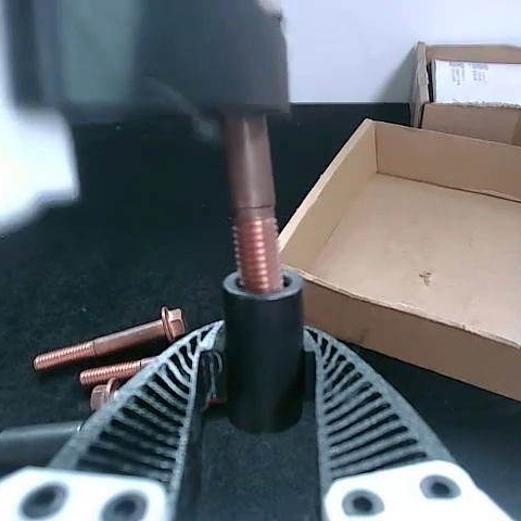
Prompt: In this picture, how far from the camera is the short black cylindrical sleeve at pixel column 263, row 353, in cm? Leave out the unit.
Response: 11.0

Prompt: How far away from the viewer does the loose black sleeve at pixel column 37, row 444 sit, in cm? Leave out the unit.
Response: 21.0

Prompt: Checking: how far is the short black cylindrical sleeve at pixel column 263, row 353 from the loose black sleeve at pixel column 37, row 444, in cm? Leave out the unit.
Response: 15.2

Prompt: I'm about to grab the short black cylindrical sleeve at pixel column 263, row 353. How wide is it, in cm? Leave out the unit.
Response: 1.8

